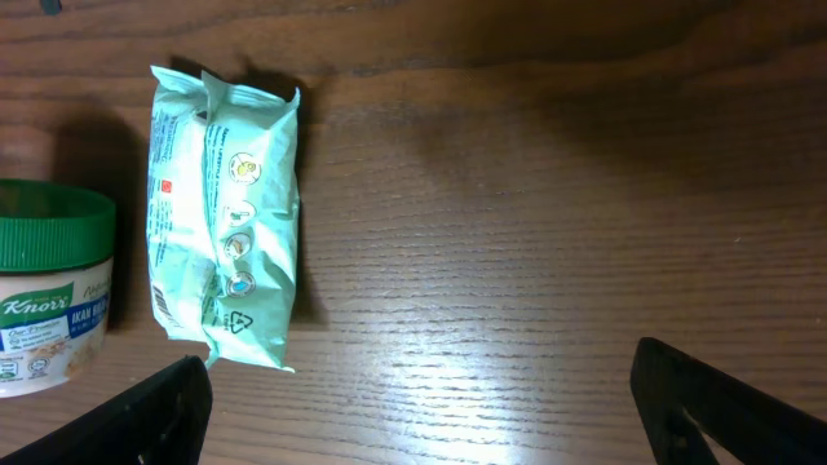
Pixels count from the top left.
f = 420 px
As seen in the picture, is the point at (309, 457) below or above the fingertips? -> below
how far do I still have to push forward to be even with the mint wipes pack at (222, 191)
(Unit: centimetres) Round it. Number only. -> 9
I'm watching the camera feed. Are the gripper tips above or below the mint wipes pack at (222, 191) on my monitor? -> below
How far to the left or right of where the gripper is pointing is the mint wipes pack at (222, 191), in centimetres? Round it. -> left: 8
